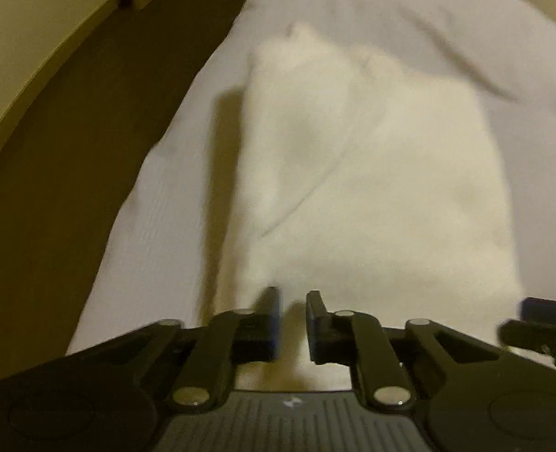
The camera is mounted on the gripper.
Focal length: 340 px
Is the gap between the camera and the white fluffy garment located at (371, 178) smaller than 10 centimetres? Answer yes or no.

no

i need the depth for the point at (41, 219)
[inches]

32.5 inches

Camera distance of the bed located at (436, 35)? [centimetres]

37.1 centimetres

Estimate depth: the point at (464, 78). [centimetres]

34.5 centimetres

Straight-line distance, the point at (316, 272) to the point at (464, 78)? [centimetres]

33.6 centimetres

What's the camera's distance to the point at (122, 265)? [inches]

8.4 inches

